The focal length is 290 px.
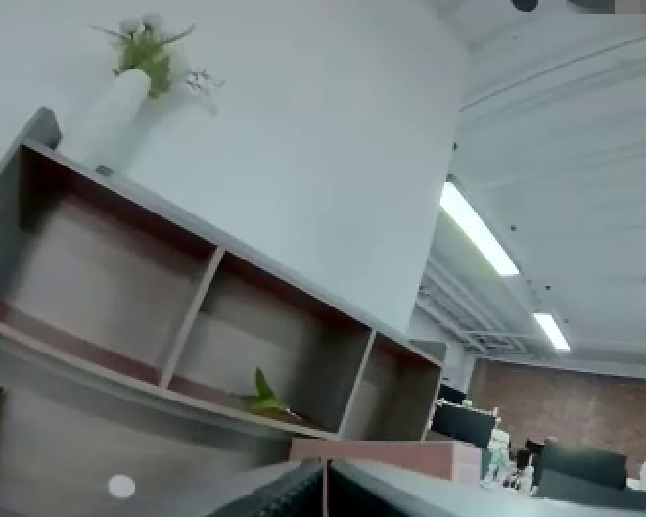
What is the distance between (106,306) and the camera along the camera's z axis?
0.405 m

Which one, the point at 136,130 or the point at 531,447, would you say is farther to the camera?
the point at 531,447

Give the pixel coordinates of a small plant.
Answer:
(153,47)

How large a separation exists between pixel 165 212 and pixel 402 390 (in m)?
0.650

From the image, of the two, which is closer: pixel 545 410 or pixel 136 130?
pixel 136 130

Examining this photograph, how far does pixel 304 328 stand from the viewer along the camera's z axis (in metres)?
0.597

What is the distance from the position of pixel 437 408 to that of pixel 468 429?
38.1cm

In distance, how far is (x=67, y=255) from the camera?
38.2cm

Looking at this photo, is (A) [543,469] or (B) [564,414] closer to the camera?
(A) [543,469]

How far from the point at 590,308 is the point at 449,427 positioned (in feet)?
7.505

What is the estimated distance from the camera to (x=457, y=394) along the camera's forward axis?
4.093 m

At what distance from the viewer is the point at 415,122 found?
0.930 metres

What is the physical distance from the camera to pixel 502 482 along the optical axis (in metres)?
1.594

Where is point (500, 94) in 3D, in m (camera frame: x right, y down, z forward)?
(1.028, -0.997, 1.542)

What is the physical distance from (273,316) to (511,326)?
176.37 inches

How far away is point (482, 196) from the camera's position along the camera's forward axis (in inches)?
90.11

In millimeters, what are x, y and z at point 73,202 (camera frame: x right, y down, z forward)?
(-399, -106, 398)

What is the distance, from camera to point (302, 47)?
0.717 metres
